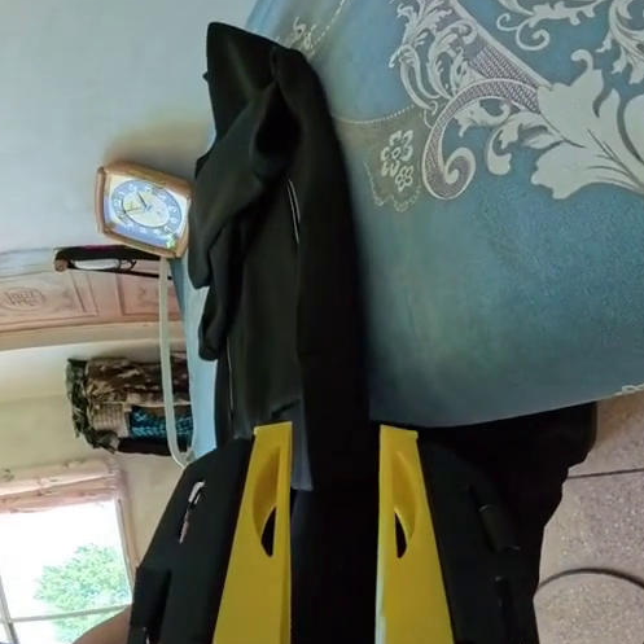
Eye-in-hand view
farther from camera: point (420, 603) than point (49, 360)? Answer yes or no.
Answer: no
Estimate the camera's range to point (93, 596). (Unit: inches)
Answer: about 79.1 inches
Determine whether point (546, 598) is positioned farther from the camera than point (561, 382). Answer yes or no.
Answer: yes
